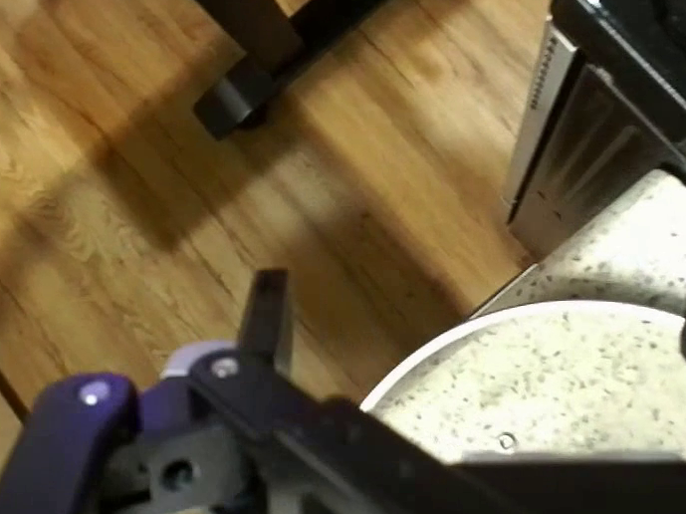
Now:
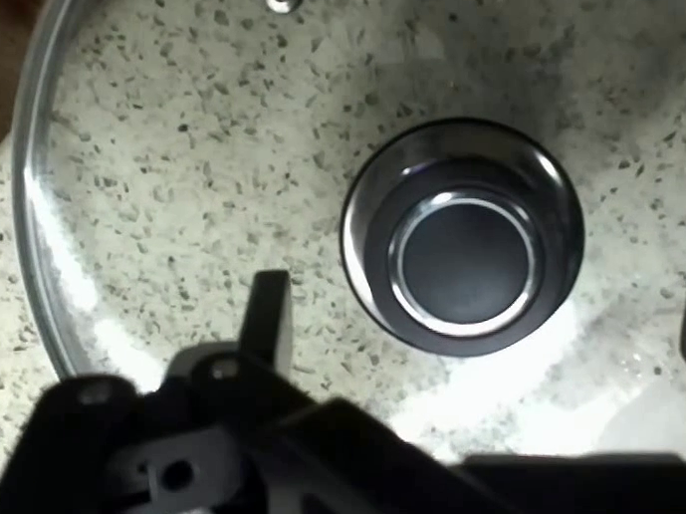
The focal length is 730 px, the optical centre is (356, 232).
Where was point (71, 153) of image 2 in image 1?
hidden
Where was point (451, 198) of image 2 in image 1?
out of view
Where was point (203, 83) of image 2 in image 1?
hidden
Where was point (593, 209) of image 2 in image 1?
out of view
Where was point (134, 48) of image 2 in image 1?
hidden
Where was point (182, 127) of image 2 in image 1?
hidden
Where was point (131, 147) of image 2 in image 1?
hidden
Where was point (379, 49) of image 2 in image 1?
hidden
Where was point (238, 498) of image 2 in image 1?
on the gripper
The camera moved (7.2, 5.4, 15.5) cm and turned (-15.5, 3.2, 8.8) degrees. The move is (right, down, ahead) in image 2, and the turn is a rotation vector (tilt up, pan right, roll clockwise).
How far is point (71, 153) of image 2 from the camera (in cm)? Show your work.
In image 1: hidden, so can't triangulate
Depth ≈ 22.6 cm
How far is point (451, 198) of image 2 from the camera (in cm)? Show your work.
In image 1: out of view, so can't triangulate
Depth ≈ 15.9 cm
